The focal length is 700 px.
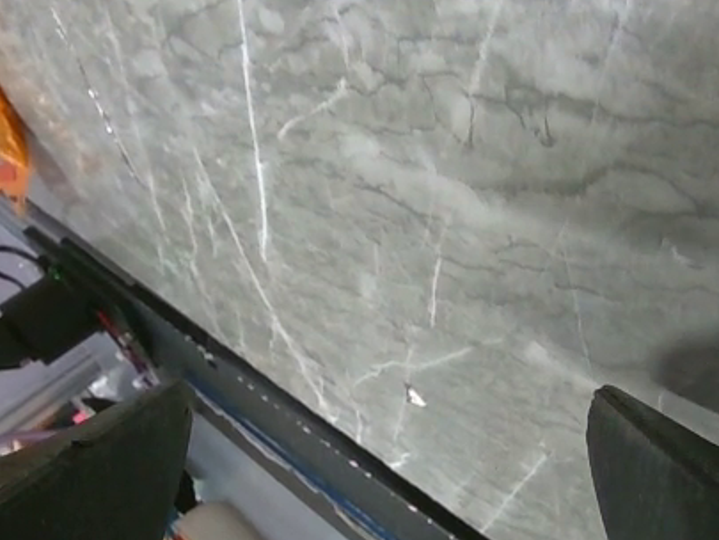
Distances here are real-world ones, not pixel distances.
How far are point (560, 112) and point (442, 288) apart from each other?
7.4cm

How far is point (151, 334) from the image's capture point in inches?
20.88

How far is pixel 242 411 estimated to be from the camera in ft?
1.518

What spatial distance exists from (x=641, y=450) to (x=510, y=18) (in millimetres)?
77

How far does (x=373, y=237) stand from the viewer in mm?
202

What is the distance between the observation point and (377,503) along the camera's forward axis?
0.360 m

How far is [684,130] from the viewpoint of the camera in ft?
0.356

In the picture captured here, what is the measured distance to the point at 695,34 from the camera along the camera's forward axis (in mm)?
99

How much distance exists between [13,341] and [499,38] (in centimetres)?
52.6

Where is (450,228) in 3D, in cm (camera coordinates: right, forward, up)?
(2.2, 17.1, 1.0)

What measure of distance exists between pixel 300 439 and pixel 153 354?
21.6 centimetres

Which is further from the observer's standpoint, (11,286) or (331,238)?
(11,286)

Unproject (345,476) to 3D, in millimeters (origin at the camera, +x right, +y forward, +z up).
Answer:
(-8, 374, -112)

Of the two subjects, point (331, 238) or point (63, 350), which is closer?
point (331, 238)

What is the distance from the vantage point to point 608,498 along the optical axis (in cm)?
12.8

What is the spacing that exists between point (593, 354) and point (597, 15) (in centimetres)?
7.8

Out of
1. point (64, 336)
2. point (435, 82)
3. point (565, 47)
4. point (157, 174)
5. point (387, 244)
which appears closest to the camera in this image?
point (565, 47)

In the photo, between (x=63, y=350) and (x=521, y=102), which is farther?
(x=63, y=350)

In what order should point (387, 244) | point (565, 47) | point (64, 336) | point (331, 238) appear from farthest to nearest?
point (64, 336) > point (331, 238) > point (387, 244) > point (565, 47)

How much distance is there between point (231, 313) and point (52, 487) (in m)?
0.258

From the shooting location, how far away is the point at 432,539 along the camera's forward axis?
32.6 cm

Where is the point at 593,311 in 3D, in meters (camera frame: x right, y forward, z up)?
(0.051, 0.149, -0.009)

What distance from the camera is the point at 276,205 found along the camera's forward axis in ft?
0.784
